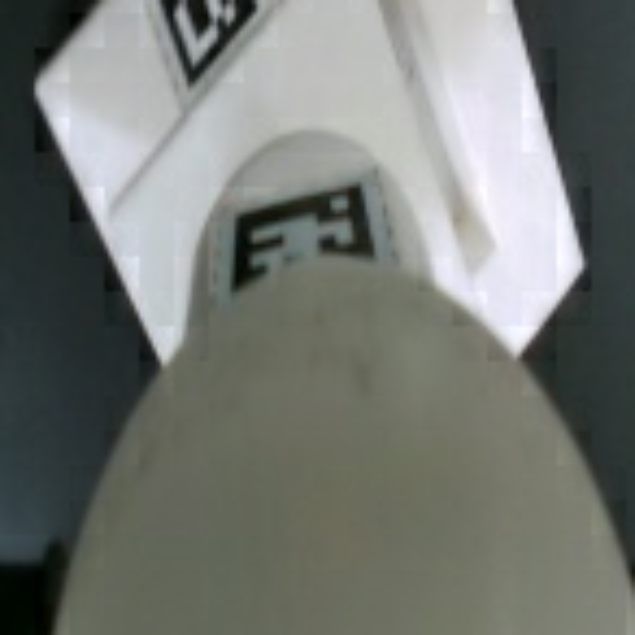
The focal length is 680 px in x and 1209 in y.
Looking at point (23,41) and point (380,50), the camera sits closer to point (380,50).
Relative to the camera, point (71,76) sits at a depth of 0.171m.
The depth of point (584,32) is 0.215m.
